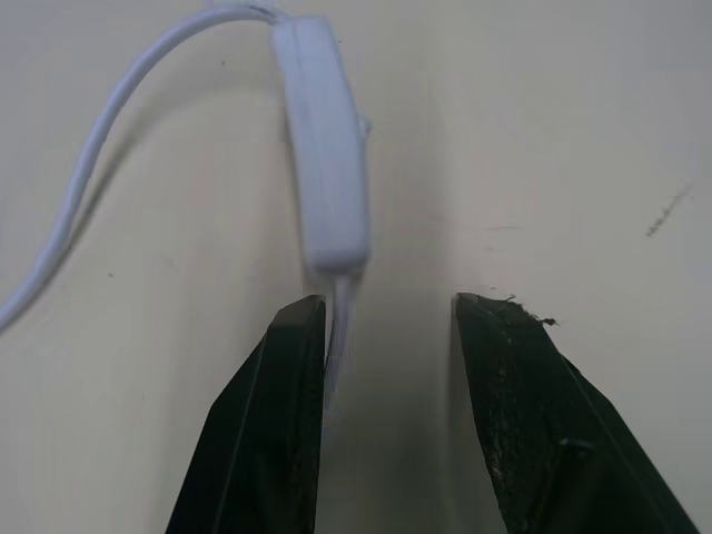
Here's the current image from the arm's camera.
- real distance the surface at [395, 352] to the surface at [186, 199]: 2.8 inches
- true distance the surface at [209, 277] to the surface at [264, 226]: 0.8 inches
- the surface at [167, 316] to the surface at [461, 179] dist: 3.3 inches
